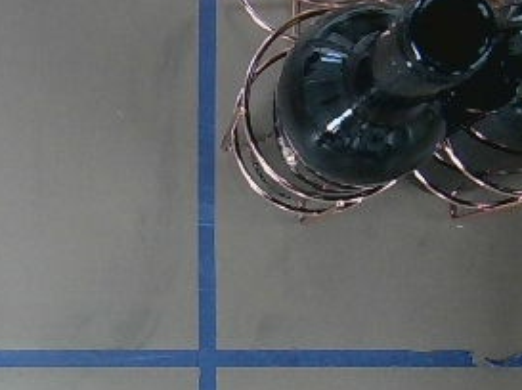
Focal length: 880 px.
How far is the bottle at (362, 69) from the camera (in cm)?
34.9
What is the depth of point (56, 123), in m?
0.510
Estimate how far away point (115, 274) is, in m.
0.512
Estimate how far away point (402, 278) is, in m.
0.515
